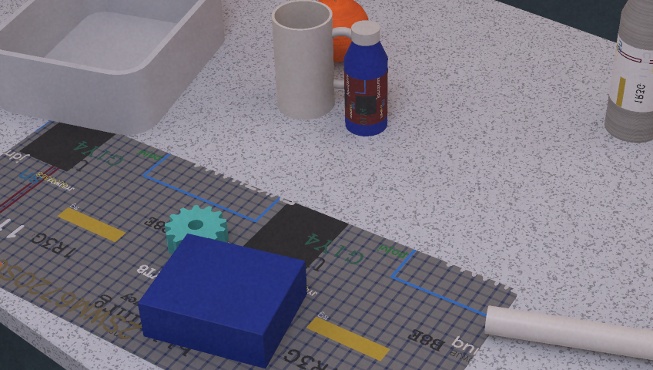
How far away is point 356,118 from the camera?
122.2 centimetres

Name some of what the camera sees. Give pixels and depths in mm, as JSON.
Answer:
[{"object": "bottle", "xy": [366, 81], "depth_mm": 1189}, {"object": "mug", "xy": [305, 58], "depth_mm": 1212}, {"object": "box", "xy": [224, 300], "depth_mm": 977}]

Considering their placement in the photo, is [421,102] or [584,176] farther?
[421,102]

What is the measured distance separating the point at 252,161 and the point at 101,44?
0.312m

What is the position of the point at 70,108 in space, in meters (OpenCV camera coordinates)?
(-0.283, -0.085, 1.250)

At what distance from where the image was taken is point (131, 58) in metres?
1.366

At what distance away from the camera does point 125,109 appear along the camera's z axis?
4.019ft

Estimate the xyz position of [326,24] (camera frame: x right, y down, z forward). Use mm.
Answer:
(0, -170, 1201)

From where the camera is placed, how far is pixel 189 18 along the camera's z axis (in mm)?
1287

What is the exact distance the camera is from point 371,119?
122.0 centimetres

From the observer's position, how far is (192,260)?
3.341 feet

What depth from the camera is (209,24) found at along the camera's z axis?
1343mm

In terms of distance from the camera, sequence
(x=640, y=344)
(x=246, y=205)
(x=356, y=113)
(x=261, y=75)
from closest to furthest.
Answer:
(x=640, y=344), (x=246, y=205), (x=356, y=113), (x=261, y=75)

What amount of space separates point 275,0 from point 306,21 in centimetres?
23.3

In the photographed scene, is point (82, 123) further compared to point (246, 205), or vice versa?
point (82, 123)

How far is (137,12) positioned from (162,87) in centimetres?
22.2

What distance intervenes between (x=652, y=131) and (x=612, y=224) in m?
0.153

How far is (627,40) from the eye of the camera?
3.765 ft
